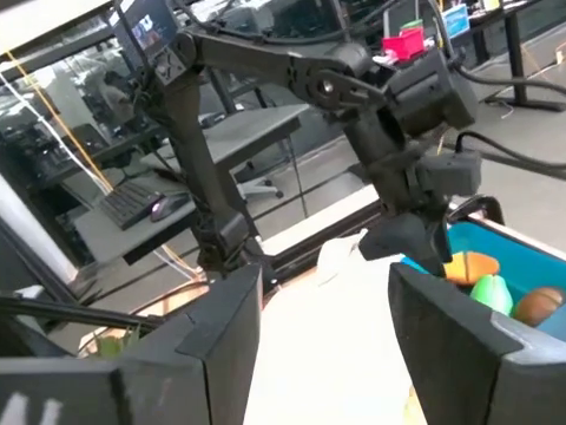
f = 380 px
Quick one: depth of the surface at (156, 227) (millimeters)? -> It's roughly 1059 millimeters from the lens.
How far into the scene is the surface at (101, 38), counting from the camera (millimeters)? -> I'd say 3092 millimeters.
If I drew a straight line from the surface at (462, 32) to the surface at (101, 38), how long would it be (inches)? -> About 106.4 inches, straight-line.
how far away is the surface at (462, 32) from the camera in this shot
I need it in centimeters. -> Its depth is about 233.1 centimeters.
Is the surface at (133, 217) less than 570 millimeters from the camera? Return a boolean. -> False
